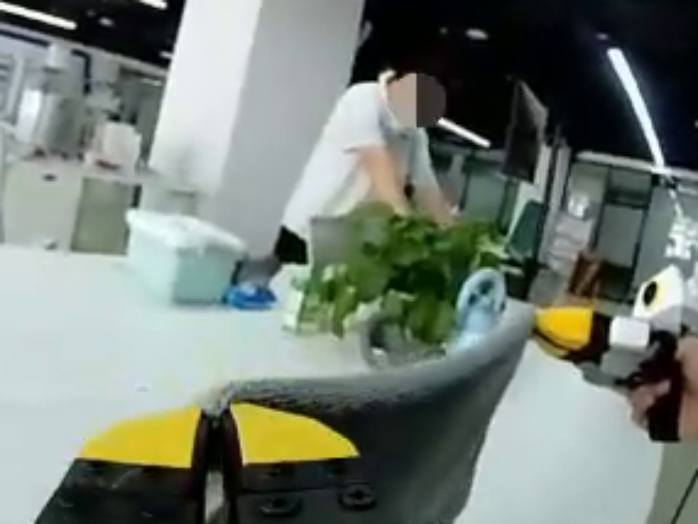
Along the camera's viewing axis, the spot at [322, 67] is 12 ft out.
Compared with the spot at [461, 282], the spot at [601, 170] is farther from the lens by 18 ft.
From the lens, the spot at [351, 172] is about 6 ft away.
